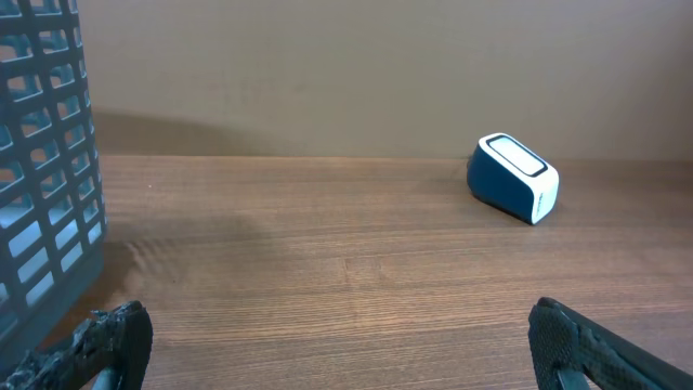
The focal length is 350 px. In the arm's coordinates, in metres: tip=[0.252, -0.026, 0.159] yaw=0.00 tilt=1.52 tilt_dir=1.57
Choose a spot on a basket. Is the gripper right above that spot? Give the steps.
Basket: at (51, 198)
Where the gripper would land: below the picture
Error right in the picture ≈ -0.214 m
Error up in the picture ≈ 0.156 m
Picture right, in the arm's axes = (cos(yaw), sin(yaw)) = (cos(0.00), sin(0.00)) = (1.000, 0.000)
Picture up, in the arm's axes = (-sin(yaw), cos(yaw)) = (0.000, 1.000)
Move = error right * picture right + error up * picture up = -0.214 * (1.000, 0.000) + 0.156 * (0.000, 1.000) = (-0.214, 0.156) m
Target = tip + move = (0.252, -0.026) + (-0.214, 0.156) = (0.038, 0.130) m
Length of the move = sqrt((-0.214)^2 + 0.156^2) = 0.265 m
Lined up (within 0.02 m)? 0.265 >= 0.02, so no
